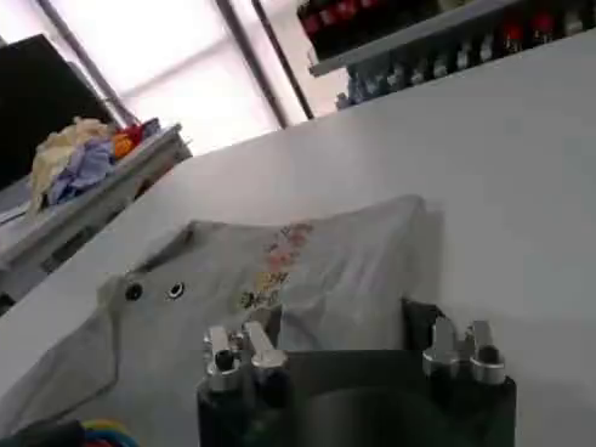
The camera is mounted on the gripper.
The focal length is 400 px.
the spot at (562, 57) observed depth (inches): 15.1
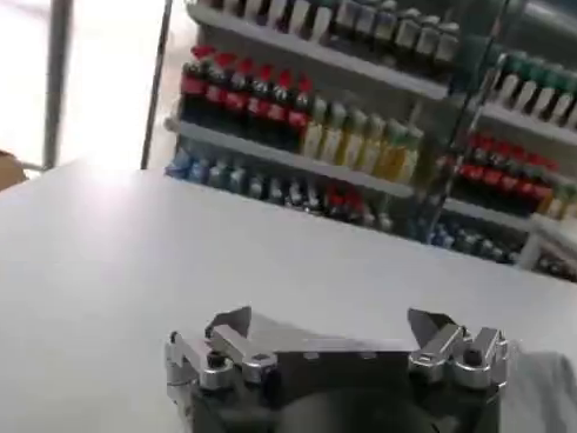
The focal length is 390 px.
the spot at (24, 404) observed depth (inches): 8.5
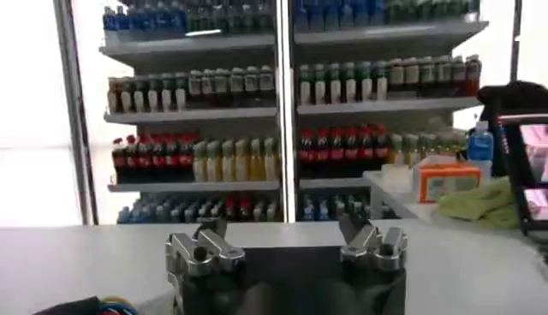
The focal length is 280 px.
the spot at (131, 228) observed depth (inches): 25.3
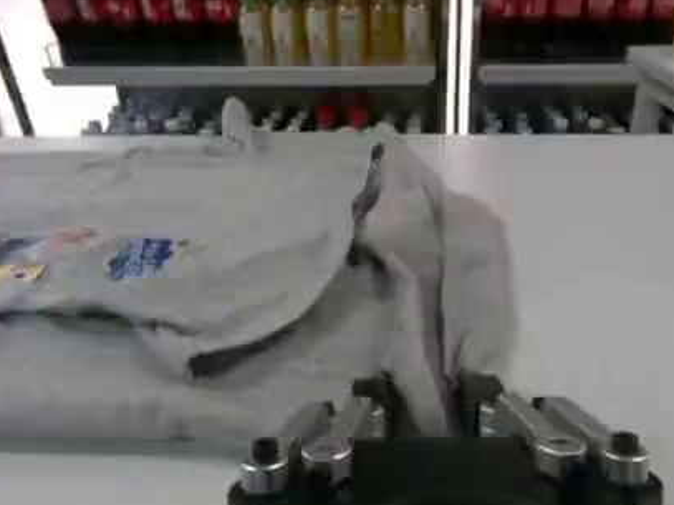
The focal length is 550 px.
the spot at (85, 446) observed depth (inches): 8.7
